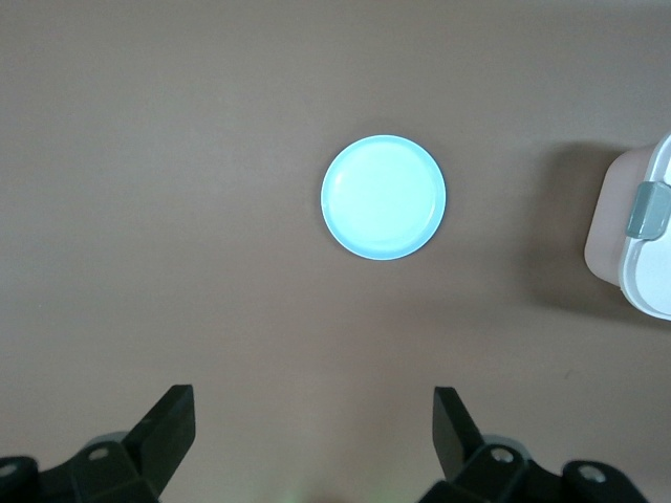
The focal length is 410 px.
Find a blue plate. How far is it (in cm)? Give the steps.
Position in the image: (383, 189)
Endpoints: (321, 197), (446, 197)
Apparent size = 446 - 321 = 125 px
Real size ≈ 18.7 cm
Distance = focal length × real size / apparent size = 410 × 18.7 / 125 = 61.3 cm
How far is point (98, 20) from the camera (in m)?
0.611
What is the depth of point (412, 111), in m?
0.605
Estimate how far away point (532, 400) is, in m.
0.659
